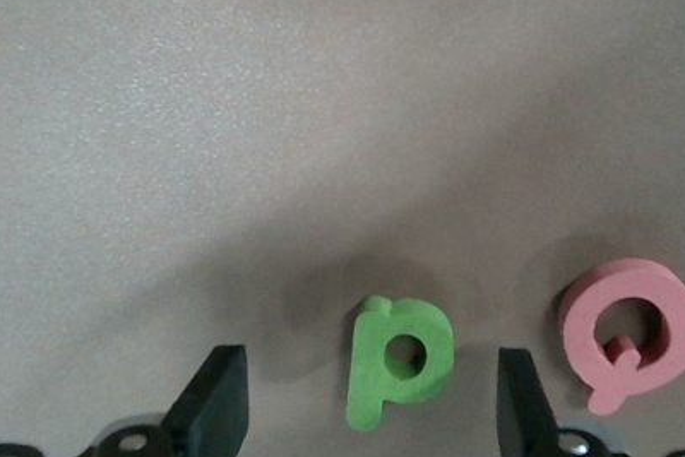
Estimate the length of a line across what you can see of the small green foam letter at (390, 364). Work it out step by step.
Physical span ≈ 2.5 cm
Edge pixels: (349, 361), (451, 369)
Span in the image = √((451 − 349)² + (369 − 361)²) = 102 px
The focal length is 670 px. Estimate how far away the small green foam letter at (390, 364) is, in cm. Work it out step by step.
Distance = focal length × physical span / span in the image = 670 × 2.5 / 102 = 16.4 cm
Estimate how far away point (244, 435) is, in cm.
15.6
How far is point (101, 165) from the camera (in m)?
0.15
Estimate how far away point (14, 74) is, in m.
0.15
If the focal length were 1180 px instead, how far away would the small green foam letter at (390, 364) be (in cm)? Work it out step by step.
Distance = focal length × physical span / span in the image = 1180 × 2.5 / 102 = 28.9 cm
